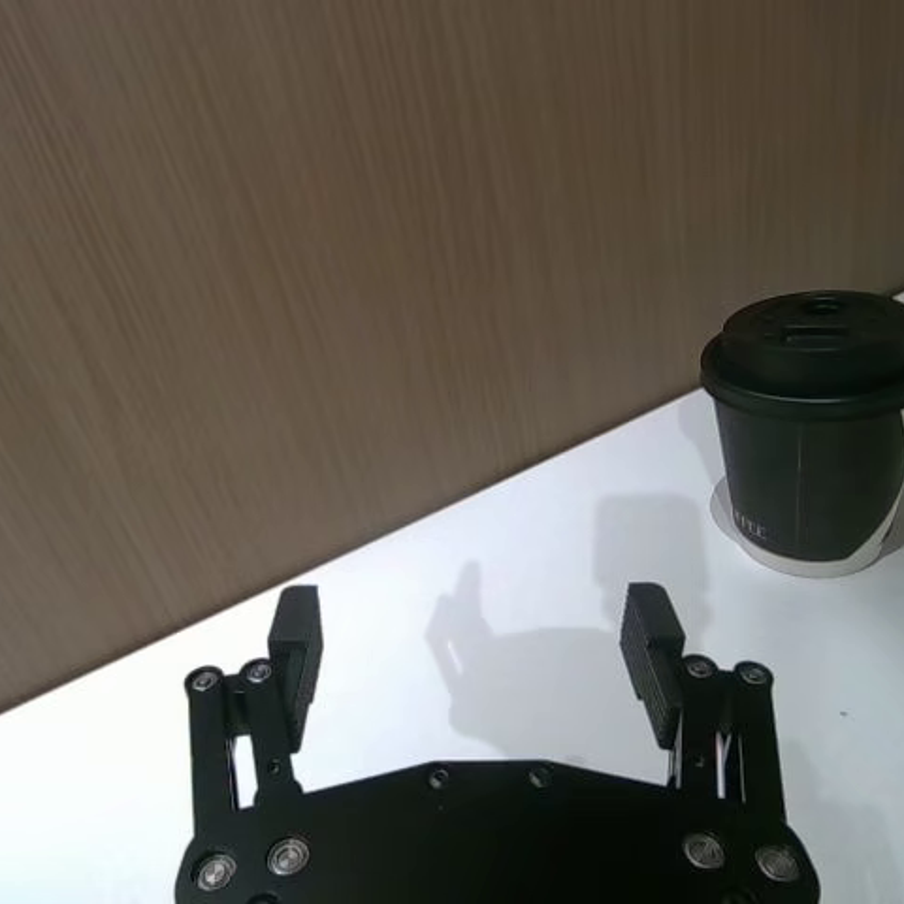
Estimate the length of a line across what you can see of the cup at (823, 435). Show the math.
Physical size ≈ 12.2 cm
Edge pixels: (823, 290), (823, 575)
Apparent size = 575 - 290 = 285 px
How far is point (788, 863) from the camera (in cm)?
10.4
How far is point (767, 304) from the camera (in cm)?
31.5
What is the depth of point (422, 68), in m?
0.338
